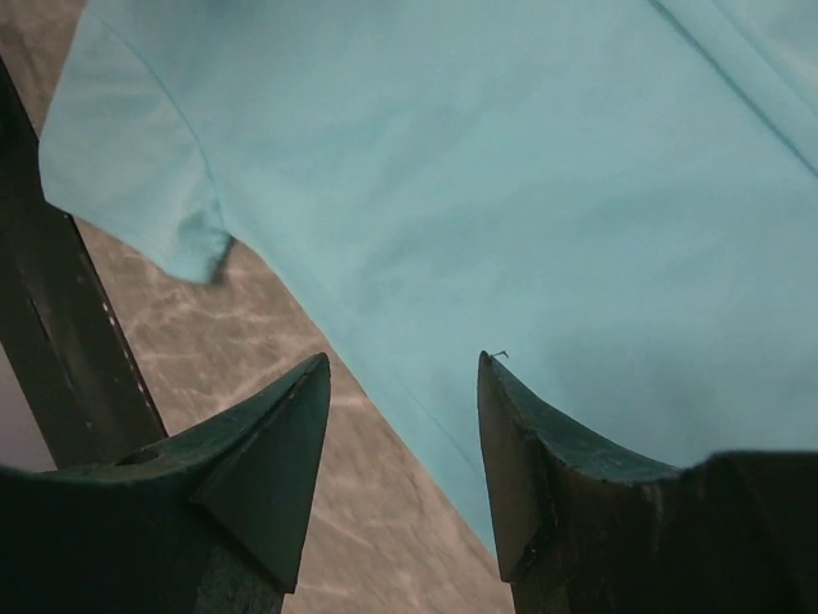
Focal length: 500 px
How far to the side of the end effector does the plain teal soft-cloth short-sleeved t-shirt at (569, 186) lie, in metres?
right by 0.08 metres
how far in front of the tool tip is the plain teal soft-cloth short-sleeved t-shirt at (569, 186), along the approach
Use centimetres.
12 centimetres
